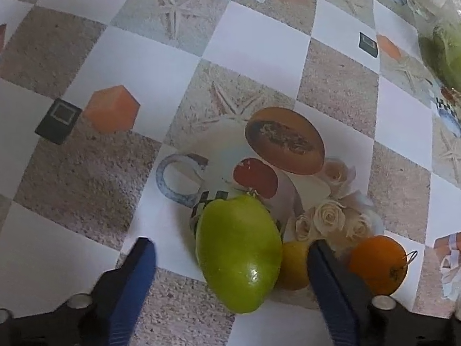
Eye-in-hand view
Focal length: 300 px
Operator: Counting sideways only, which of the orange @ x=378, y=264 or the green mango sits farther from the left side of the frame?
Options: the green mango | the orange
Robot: the orange
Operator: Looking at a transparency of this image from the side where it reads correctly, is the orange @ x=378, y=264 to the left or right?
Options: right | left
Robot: right
